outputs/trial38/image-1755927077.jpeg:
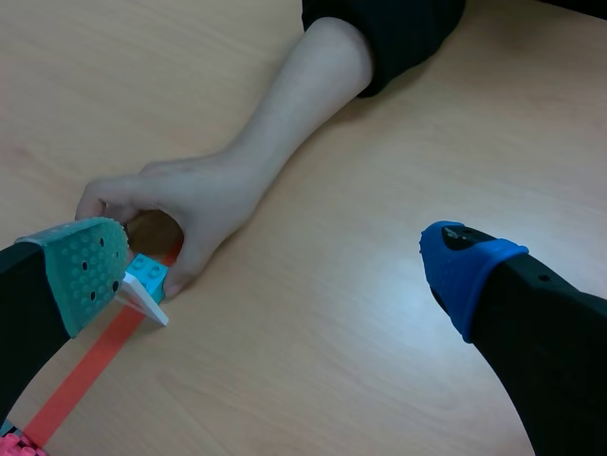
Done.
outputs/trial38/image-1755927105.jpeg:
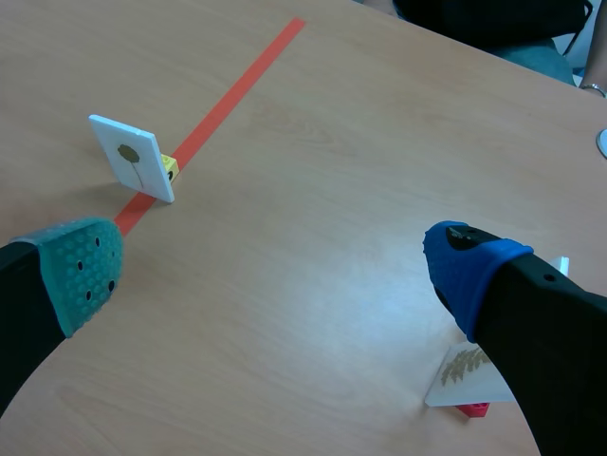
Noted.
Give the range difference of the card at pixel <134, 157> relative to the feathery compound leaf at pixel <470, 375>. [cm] 6.7
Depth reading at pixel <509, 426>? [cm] 30.5
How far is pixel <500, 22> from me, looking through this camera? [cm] 65.3
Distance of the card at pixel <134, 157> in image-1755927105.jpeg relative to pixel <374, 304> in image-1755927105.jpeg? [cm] 25.0
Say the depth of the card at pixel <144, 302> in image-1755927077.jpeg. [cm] 26.3
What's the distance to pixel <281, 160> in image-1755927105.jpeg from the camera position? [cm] 40.9
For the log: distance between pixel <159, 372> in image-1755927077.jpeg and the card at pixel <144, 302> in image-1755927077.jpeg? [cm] 6.4
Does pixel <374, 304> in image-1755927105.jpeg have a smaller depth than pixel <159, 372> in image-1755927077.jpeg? No.
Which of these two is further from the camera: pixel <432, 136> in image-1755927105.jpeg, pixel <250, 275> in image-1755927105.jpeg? pixel <432, 136> in image-1755927105.jpeg
